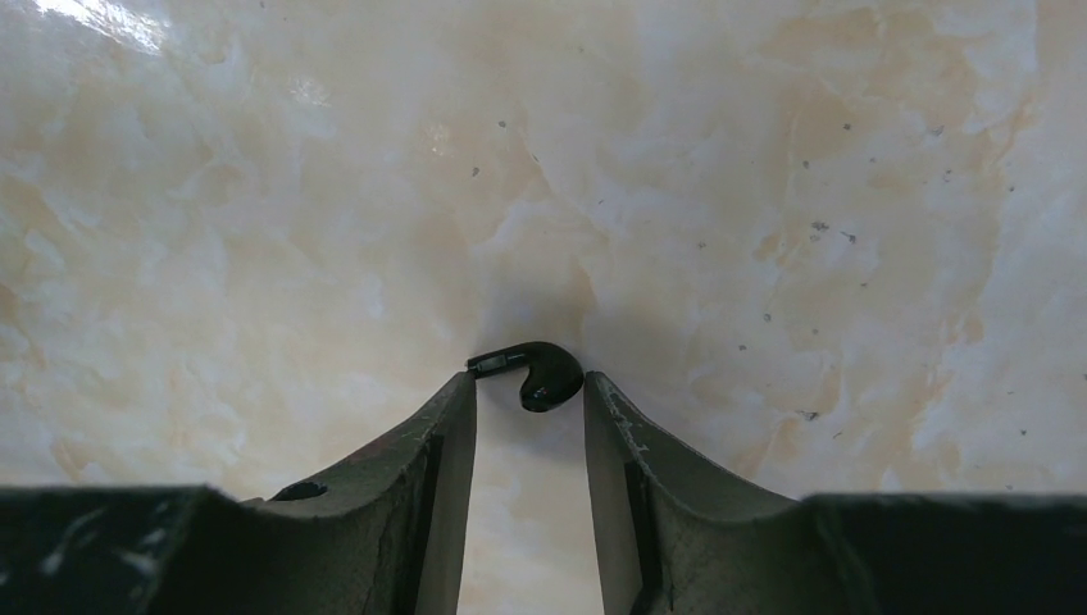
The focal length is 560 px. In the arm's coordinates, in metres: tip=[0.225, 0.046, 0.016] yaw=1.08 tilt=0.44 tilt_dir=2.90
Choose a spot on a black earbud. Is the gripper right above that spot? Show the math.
Black earbud: pixel (556, 377)
Spot straight below the gripper: (530, 383)
Error right in the image: about 0.007 m
Error up in the image: about 0.002 m
Image right, in the arm's axes = (cos(yaw), sin(yaw)) = (cos(1.08), sin(1.08)) = (0.471, 0.882)
Image up, in the arm's axes = (-sin(yaw), cos(yaw)) = (-0.882, 0.471)
Move = error right * image right + error up * image up = 0.007 * (0.471, 0.882) + 0.002 * (-0.882, 0.471) = (0.002, 0.007) m
Target = tip + move = (0.225, 0.046) + (0.002, 0.007) = (0.227, 0.053) m
Distance to move = sqrt(0.002^2 + 0.007^2) = 0.007 m
Lined up (within 0.02 m)? 0.007 < 0.02, so yes
